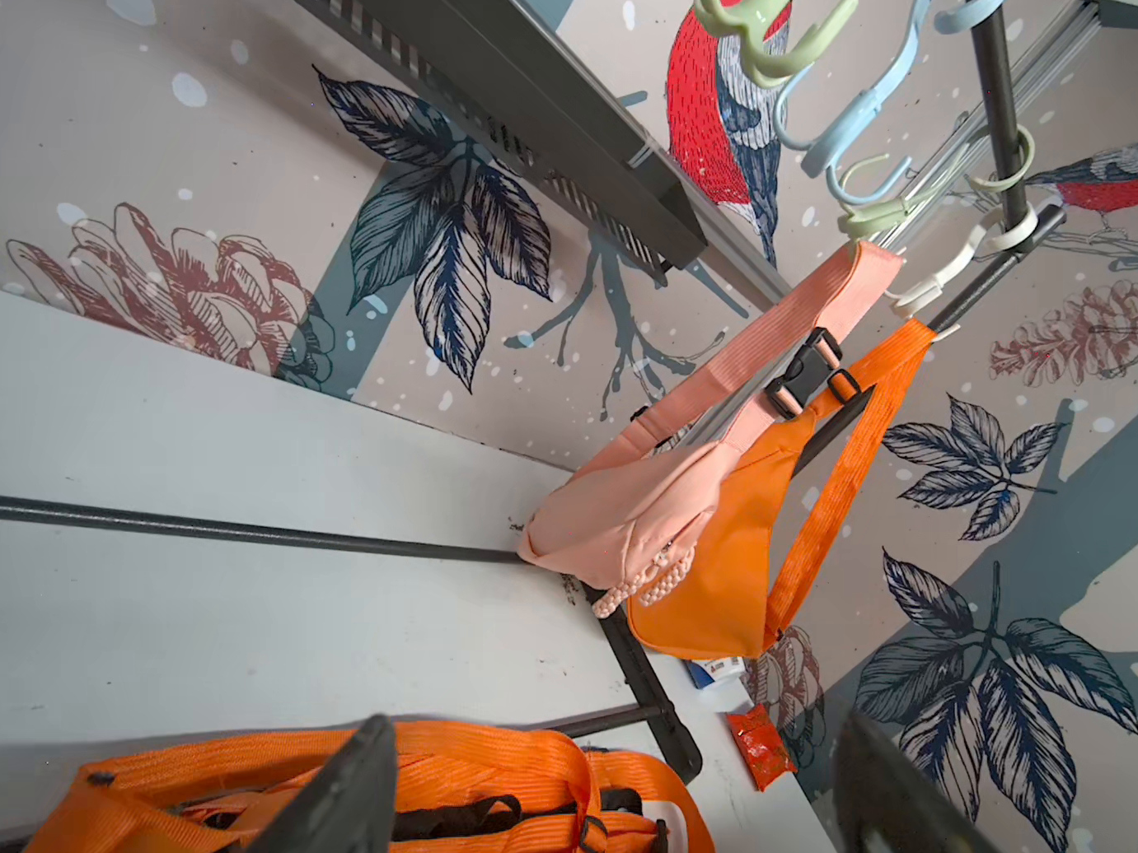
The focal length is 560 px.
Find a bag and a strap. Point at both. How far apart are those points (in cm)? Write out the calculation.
Bag: at (617, 527), depth: about 45.5 cm
Strap: at (837, 294), depth: about 42.3 cm
Offset across the image: about 23.9 cm
Depth offset = 45.5 - 42.3 = 3.2 cm
Distance = sqrt(offset across the image^2 + depth offset^2) = sqrt(23.9^2 + 3.2^2) = 24.1 cm
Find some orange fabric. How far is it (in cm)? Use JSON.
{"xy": [722, 616], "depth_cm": 55.4}
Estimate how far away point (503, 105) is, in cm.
40.5
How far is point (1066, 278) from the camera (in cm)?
68.3
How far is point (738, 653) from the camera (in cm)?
56.3
